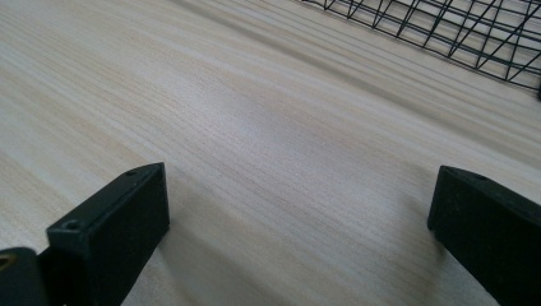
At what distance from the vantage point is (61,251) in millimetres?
51

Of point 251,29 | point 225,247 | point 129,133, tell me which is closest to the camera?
point 225,247

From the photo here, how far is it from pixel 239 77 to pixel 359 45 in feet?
0.20

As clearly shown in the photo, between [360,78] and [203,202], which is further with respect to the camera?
[360,78]

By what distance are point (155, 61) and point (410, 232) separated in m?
0.13

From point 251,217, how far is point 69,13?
150 mm

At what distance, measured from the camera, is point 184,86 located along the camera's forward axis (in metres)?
0.13

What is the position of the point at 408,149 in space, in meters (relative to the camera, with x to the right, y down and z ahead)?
(0.056, -0.001, 0.112)

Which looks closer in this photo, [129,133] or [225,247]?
[225,247]

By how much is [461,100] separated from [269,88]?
86 mm

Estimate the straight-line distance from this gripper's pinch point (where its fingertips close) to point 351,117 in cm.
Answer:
3.4

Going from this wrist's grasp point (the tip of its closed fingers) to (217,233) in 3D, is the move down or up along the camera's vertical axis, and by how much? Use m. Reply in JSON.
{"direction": "down", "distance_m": 0.022}

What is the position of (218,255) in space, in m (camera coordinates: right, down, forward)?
(-0.017, 0.035, 0.094)

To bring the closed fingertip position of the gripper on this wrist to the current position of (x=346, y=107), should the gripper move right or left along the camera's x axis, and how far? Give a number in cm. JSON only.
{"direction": "right", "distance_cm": 2.5}

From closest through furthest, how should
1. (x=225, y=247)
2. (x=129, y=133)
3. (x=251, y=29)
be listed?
1. (x=225, y=247)
2. (x=129, y=133)
3. (x=251, y=29)

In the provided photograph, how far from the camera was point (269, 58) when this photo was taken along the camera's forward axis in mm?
134

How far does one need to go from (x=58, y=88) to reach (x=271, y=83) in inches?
3.85

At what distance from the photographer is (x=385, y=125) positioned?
11.7 centimetres

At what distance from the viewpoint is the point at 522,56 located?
13.8 cm

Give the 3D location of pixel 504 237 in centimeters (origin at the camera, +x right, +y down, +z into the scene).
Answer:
(5.3, 1.9, 6.2)

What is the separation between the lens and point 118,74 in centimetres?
13.0

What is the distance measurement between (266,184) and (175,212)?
0.114ft

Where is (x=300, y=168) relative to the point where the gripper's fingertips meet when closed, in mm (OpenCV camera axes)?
(3, 0, -4)

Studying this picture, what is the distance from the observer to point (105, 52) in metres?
0.14

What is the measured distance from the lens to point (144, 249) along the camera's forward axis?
7.0 cm

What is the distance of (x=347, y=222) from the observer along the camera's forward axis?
9.9 centimetres

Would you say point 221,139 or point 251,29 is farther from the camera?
point 251,29
